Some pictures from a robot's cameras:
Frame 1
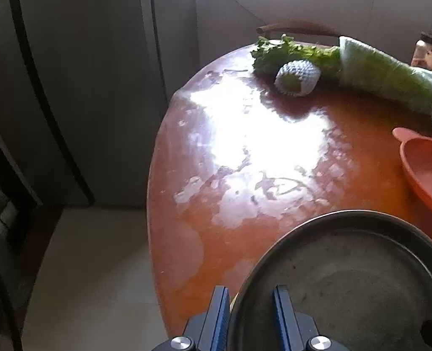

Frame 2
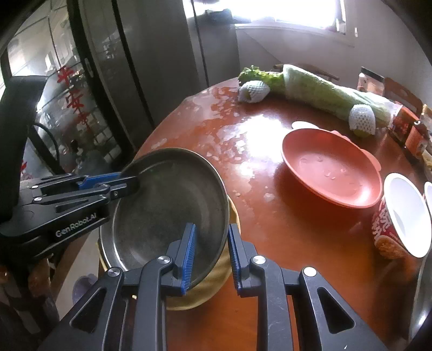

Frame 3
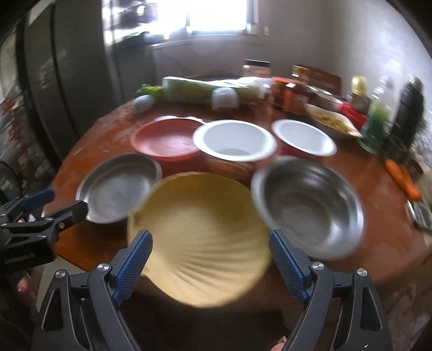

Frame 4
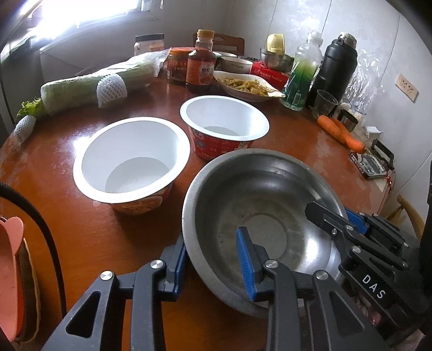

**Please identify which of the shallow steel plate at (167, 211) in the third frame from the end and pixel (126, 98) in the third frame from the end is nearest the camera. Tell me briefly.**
The shallow steel plate at (167, 211) in the third frame from the end is closer.

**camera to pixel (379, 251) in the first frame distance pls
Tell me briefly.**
That's 11.9 cm.

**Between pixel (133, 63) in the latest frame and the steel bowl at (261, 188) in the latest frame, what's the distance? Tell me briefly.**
36.2 cm or so.

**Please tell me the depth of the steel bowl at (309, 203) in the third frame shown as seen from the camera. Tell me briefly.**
Around 20.7 cm.

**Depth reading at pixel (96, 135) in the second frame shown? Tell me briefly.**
That's 124.7 cm.

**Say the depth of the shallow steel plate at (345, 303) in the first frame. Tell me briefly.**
Around 11.2 cm.

